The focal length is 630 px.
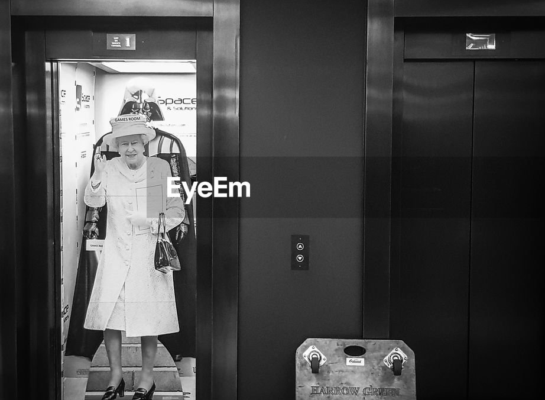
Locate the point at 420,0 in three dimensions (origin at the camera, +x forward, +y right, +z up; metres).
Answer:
(3.28, 0.77, 1.04)

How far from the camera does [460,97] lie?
358cm

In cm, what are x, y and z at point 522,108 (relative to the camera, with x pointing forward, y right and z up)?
(359, 142, 52)

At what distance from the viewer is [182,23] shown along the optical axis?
339 centimetres

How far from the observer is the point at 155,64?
3496mm

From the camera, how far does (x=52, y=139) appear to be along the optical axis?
11.6ft

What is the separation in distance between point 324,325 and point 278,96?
1265 millimetres

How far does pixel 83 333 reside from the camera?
12.0 feet

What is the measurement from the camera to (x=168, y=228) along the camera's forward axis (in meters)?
3.59

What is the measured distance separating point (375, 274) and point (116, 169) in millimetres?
1570

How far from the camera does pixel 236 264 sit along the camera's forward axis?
3409mm

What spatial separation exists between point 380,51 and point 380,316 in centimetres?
142

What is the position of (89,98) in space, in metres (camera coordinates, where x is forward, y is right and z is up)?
(3.55, -1.04, 0.58)

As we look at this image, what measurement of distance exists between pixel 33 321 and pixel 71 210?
2.16ft

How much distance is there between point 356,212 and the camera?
3418 mm

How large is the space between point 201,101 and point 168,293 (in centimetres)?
111

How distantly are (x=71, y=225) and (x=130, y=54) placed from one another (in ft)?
3.39

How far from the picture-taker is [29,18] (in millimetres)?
3336
